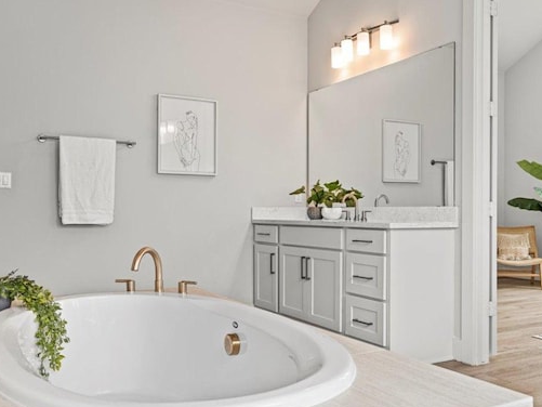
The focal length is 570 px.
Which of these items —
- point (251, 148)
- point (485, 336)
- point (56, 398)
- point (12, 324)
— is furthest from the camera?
point (251, 148)

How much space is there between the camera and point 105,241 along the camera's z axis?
4.00 meters

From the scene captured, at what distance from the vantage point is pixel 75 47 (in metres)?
3.94

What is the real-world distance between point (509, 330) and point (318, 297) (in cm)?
148

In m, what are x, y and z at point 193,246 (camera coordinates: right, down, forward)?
(-0.58, 0.32, 4.32)

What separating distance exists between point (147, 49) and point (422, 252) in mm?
2431

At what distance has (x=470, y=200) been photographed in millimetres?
3201

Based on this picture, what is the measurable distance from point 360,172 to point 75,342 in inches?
93.5

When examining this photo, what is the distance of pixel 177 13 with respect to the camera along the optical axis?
4286 millimetres

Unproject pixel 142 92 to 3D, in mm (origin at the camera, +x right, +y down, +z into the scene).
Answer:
(-918, -792, 4143)

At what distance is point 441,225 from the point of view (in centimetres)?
322

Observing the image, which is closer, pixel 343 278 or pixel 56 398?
pixel 56 398

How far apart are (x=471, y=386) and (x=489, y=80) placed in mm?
2338

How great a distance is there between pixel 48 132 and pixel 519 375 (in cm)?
321

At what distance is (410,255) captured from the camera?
310cm

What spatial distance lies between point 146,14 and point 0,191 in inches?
62.6

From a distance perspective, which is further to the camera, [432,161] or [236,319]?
[432,161]

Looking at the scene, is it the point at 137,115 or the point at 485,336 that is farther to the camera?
the point at 137,115

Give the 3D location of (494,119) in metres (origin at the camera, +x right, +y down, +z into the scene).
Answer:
(1.29, -0.48, 3.26)

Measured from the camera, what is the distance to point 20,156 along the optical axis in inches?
148

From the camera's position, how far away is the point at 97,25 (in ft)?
13.2

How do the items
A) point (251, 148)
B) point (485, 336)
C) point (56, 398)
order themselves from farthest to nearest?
point (251, 148) > point (485, 336) > point (56, 398)

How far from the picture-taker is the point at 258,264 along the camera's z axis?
451 cm
